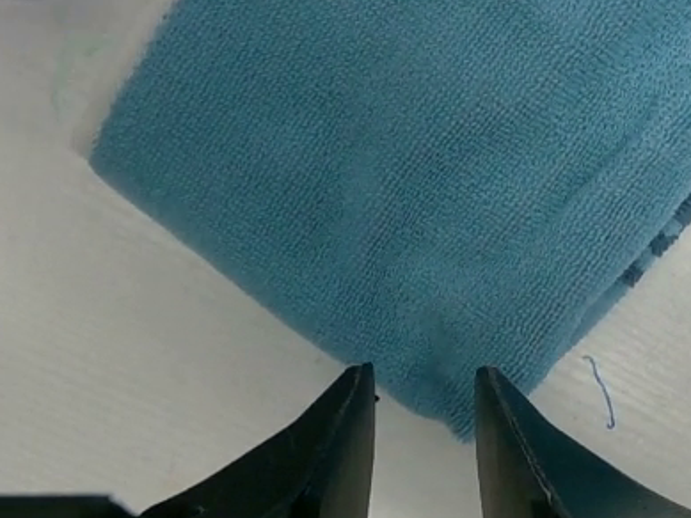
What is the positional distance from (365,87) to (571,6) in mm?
48

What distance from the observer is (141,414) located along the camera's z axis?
210 millimetres

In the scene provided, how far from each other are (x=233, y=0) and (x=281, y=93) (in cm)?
2.1

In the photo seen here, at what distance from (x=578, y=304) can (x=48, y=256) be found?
0.14 meters

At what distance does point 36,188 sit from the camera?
199 millimetres

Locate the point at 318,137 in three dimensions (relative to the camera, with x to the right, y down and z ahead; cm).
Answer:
(-0.6, -2.8, 16.4)

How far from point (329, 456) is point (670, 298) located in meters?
0.13

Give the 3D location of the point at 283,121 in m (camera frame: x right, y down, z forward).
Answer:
(-0.014, -0.031, 0.164)

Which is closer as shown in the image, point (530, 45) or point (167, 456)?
point (530, 45)

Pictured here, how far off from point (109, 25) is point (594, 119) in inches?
4.82

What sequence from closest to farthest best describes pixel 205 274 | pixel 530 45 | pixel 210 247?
pixel 530 45, pixel 210 247, pixel 205 274

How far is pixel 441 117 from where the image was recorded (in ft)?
0.52

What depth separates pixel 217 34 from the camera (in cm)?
16.0

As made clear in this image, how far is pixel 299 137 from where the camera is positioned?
16.5cm

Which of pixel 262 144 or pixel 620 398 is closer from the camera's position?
pixel 262 144

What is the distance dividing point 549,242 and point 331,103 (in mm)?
59

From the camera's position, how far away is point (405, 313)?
0.560ft

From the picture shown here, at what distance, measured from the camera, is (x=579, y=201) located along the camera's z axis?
15.8 centimetres

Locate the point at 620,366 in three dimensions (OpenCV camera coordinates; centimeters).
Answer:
(7.7, 3.0, 18.8)

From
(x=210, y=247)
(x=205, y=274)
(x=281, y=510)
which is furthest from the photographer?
(x=205, y=274)

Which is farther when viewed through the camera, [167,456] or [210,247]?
[167,456]

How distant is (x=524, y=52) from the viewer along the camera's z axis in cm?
15.3

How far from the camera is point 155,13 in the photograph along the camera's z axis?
0.531ft
